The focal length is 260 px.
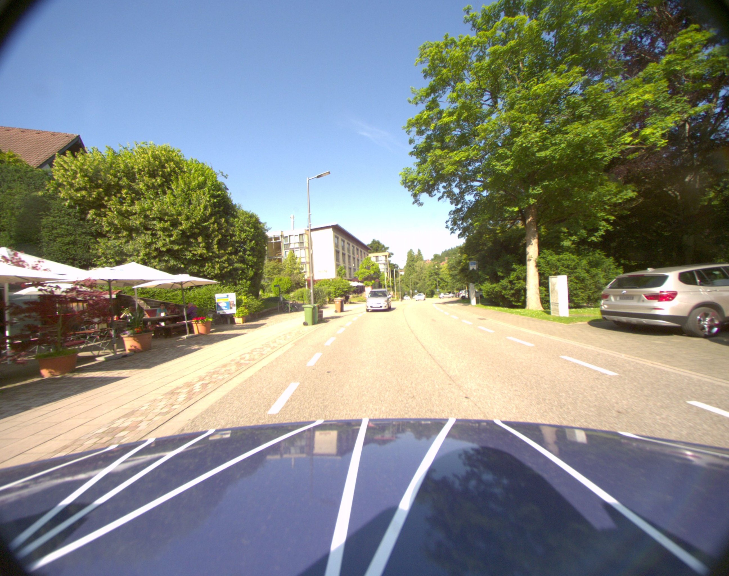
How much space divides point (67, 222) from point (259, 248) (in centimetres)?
844

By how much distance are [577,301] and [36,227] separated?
2619 centimetres

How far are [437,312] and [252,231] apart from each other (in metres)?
12.9

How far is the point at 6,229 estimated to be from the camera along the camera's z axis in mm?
11099

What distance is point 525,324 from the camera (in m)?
9.90

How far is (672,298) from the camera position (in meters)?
5.91

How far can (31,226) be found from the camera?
448 inches

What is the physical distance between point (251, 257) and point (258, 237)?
1.40m

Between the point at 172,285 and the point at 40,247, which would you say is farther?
the point at 40,247

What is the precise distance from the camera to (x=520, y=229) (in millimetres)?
25829

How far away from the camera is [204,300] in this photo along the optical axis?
1358 cm

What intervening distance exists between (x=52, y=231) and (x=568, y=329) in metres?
21.7

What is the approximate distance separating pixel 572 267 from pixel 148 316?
821 inches

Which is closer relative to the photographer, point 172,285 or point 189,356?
point 189,356

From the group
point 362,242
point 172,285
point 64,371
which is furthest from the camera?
point 362,242

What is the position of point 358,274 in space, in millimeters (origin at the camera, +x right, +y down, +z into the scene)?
(-1518, -3517, 54702)

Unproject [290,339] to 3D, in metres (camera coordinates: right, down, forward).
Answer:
(-2.64, 1.69, 8.99)

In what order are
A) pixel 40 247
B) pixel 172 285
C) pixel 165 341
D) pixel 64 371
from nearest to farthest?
pixel 64 371, pixel 172 285, pixel 165 341, pixel 40 247

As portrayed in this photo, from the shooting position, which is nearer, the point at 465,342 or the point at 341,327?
the point at 465,342

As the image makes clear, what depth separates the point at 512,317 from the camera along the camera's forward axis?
12.3 metres

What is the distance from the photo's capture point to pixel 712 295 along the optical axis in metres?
5.88

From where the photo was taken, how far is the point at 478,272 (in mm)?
20473

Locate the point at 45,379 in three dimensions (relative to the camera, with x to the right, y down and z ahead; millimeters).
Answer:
(-6509, 1797, 5197)
